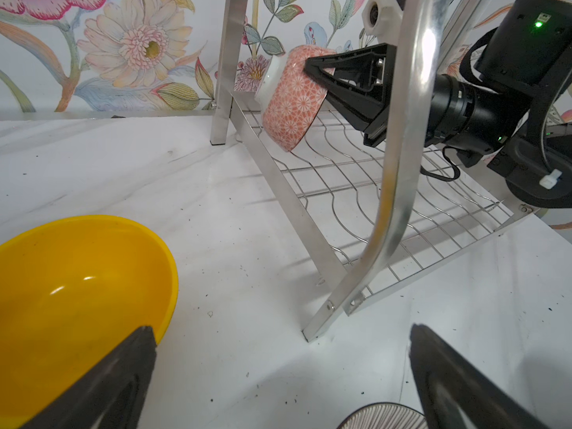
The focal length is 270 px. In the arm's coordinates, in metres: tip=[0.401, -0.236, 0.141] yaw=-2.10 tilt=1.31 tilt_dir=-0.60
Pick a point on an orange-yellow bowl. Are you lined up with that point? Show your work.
Orange-yellow bowl: at (48, 317)
Spot straight below the gripper: (228, 423)
Offset right in the picture ~ -0.128 m
Offset up in the picture ~ 0.045 m
Picture right, in the arm's axes = (cos(yaw), sin(yaw)) = (cos(-2.10), sin(-2.10)) = (-0.505, -0.863)
Picture up, in the arm's axes = (-sin(yaw), cos(yaw)) = (0.863, -0.505)
Move = offset right * picture right + offset up * picture up = -0.128 * (-0.505, -0.863) + 0.045 * (0.863, -0.505) = (0.103, 0.088) m
Target = tip + move = (0.401, -0.236) + (0.103, 0.088) = (0.504, -0.148) m
Length of the move = sqrt(0.103**2 + 0.088**2) = 0.135 m
Lined up (within 0.02 m)? 0.135 >= 0.02, so no
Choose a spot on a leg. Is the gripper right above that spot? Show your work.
Leg: at (227, 44)
Spot straight below the gripper: (228, 423)
Offset right in the picture ~ -0.060 m
Offset up in the picture ~ 0.279 m
Picture right, in the arm's axes = (cos(yaw), sin(yaw)) = (cos(-2.10), sin(-2.10)) = (-0.505, -0.863)
Picture up, in the arm's axes = (-sin(yaw), cos(yaw)) = (0.863, -0.505)
Move = offset right * picture right + offset up * picture up = -0.060 * (-0.505, -0.863) + 0.279 * (0.863, -0.505) = (0.271, -0.089) m
Target = tip + move = (0.401, -0.236) + (0.271, -0.089) = (0.672, -0.325) m
Length of the move = sqrt(0.271**2 + (-0.089)**2) = 0.285 m
Lined up (within 0.02 m)? 0.285 >= 0.02, so no
